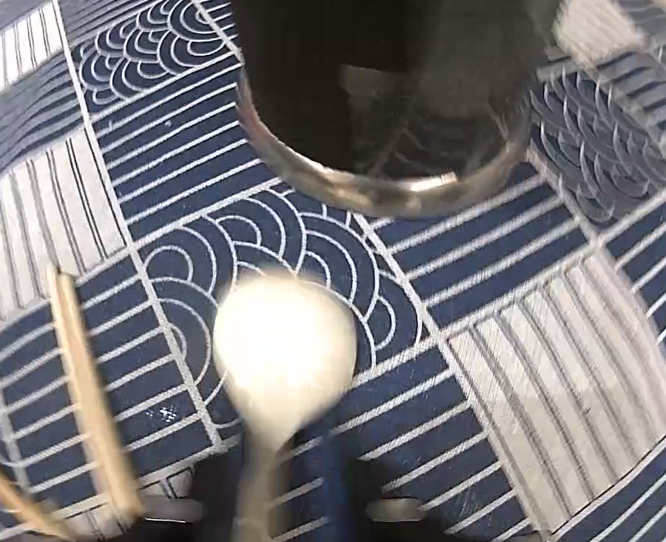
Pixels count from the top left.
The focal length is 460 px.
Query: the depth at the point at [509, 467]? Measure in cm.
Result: 11.2
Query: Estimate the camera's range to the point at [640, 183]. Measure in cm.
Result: 14.8
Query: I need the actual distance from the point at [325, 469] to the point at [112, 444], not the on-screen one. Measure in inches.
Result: 2.5
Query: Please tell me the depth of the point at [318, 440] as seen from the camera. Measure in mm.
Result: 117
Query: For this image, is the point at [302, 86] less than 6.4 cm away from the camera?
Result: No.
